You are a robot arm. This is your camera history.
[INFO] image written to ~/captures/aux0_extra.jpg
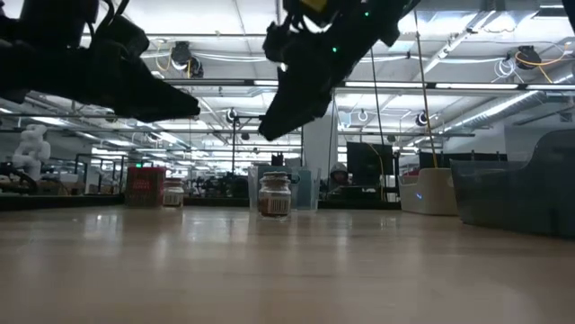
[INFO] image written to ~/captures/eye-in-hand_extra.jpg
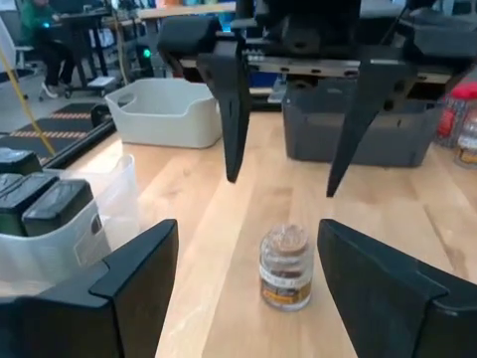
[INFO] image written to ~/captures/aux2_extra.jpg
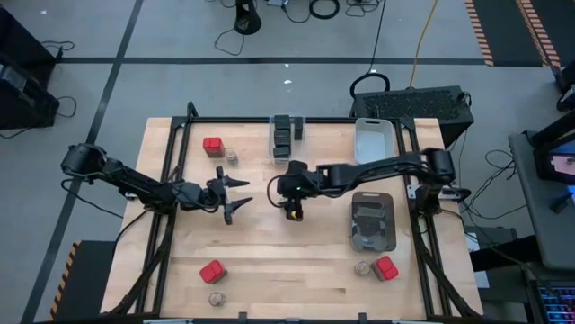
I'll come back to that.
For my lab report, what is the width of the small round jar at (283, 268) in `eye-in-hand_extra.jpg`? 0.039 metres
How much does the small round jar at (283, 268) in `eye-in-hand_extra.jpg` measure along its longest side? 0.066 metres
